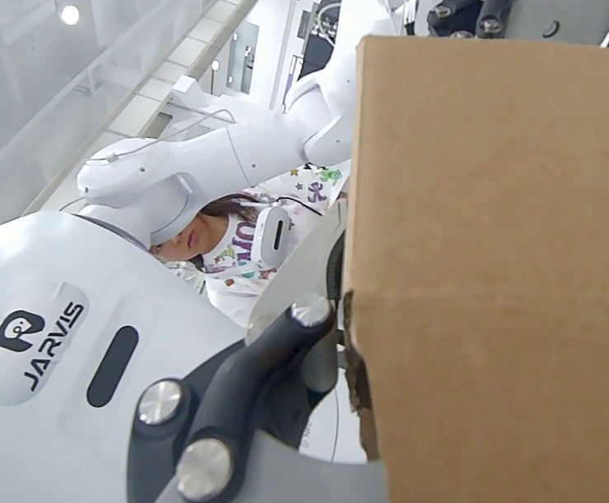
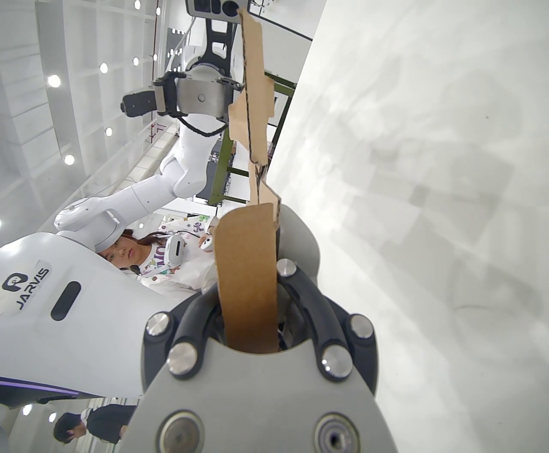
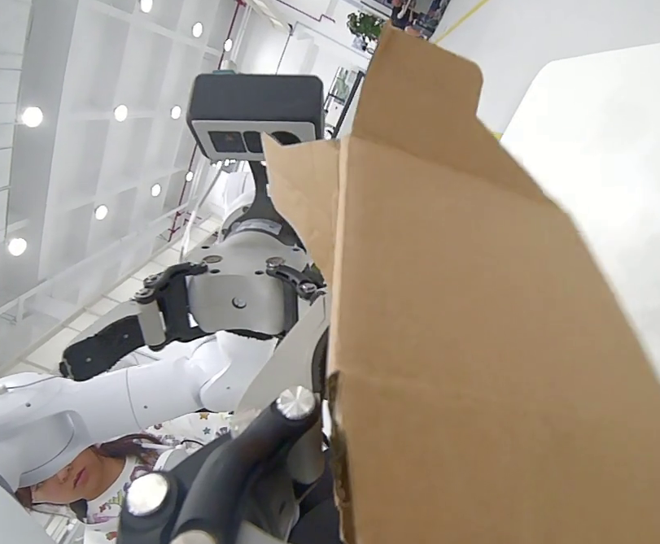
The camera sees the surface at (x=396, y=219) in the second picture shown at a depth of 20.6 cm.
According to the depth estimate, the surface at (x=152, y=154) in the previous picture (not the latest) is 593.7 cm from the camera.
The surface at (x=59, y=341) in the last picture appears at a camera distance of 517.2 cm.
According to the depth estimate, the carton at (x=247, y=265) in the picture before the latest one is 7.7 cm from the camera.
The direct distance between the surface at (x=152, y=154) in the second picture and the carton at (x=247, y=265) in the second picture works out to 703.7 cm.
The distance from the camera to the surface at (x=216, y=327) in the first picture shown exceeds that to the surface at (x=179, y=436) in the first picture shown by 39.7 cm.
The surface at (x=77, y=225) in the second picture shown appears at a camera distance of 45.8 cm.
